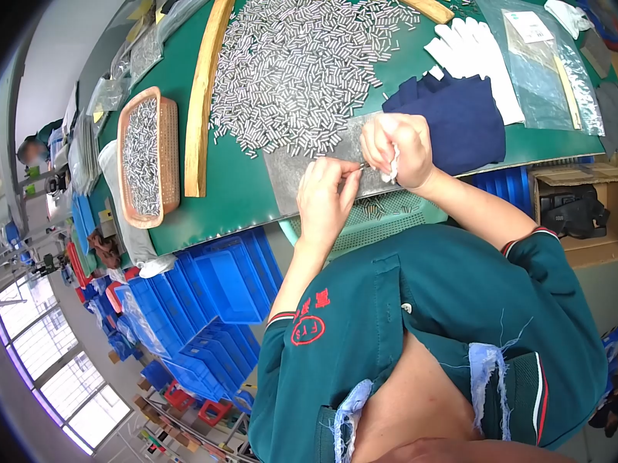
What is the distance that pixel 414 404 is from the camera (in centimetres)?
12.7

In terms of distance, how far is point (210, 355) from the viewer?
1238mm

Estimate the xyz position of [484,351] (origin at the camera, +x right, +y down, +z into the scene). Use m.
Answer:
(0.112, 0.078, 0.107)

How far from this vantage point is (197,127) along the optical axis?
36.5 cm

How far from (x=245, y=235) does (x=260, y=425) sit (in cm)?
102.4

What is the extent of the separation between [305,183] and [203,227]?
257 mm

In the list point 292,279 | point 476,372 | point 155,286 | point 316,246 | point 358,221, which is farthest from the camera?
point 155,286

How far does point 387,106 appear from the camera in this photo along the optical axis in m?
0.267

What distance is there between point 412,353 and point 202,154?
43.8 centimetres

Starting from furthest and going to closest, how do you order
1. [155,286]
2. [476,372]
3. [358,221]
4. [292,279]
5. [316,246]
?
[155,286]
[358,221]
[292,279]
[316,246]
[476,372]

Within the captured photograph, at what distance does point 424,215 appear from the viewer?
0.408 metres

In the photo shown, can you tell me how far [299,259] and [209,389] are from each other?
4.212ft

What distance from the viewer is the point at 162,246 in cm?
53.6

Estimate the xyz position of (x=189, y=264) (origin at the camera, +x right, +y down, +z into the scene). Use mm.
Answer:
(-644, 173, 1145)

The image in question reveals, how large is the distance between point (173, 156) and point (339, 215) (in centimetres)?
35.7

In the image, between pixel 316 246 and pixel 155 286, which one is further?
pixel 155 286

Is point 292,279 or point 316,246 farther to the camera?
point 292,279

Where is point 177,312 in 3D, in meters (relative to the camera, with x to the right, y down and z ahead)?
(-0.646, 0.385, 0.972)

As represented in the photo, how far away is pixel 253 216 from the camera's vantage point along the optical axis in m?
0.400

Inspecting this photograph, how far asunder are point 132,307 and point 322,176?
3.698 ft

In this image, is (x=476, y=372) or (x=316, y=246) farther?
(x=316, y=246)

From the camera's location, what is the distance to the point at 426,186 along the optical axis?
233 mm

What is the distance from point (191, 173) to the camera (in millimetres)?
397
